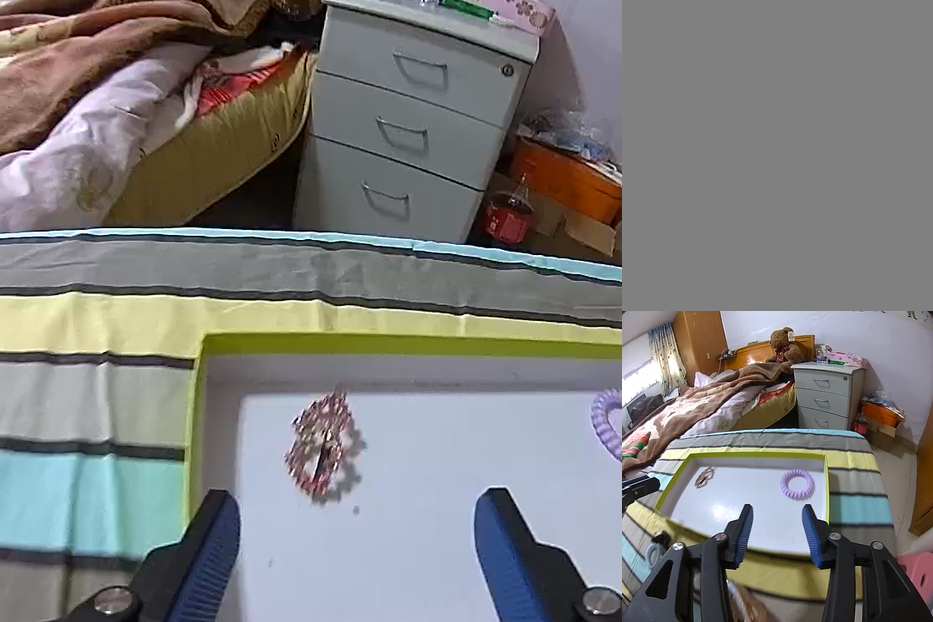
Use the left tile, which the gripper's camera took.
Point (352, 370) — depth? Use centimetres.
24.2cm.

What is the Euclidean distance between the tray at (447, 346) and point (39, 242)? Use centimetres.
26.1cm.

At what distance from the camera does point (74, 444) appear? Use centimetres.
20.5cm.

What's the distance to the tray at (447, 346) from the camera position? Use centimetres.
24.2cm.

Estimate how far from the lens point (464, 54) is. Use centimetres.
80.8cm.

ok so point (351, 428) and point (416, 575), which one is further away from the camera in this shot
Point (351, 428).

